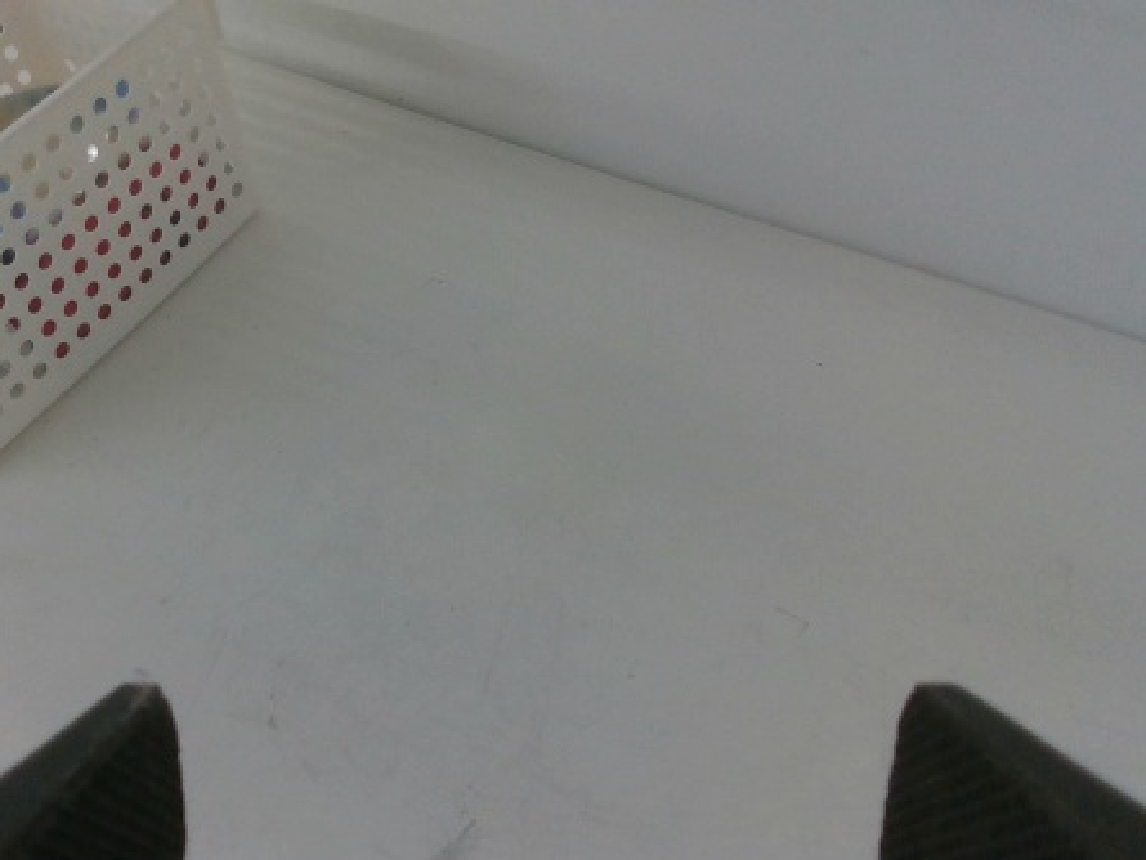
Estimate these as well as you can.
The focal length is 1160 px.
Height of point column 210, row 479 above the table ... 0.0 cm.
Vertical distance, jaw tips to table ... 30.5 cm.
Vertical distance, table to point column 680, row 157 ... 2.2 cm.
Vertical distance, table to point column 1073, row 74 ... 12.2 cm.
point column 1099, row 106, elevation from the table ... 11.1 cm.
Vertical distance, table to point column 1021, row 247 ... 2.7 cm.
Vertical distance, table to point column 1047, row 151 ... 8.3 cm.
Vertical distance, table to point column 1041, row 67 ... 12.2 cm.
